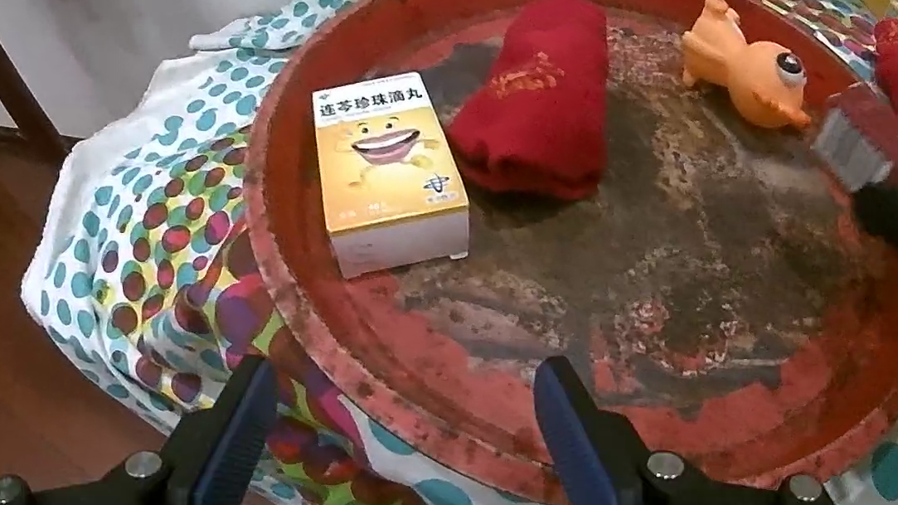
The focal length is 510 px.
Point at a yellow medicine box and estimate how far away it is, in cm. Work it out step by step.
Location: (391, 186)
Endpoints: (321, 185), (453, 161)
Size in pixels = sqrt((453 - 321)**2 + (185 - 161)**2) = 134 px
True size ~ 5.0 cm
Distance from the camera = focal length * true size / size in pixels = 510 * 5.0 / 134 = 19.0 cm
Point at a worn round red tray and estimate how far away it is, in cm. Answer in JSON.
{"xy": [718, 298], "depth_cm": 16.8}
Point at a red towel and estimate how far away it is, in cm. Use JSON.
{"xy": [534, 130], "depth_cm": 17.8}
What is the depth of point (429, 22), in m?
0.29
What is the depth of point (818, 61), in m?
0.21
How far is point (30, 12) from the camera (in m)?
0.83
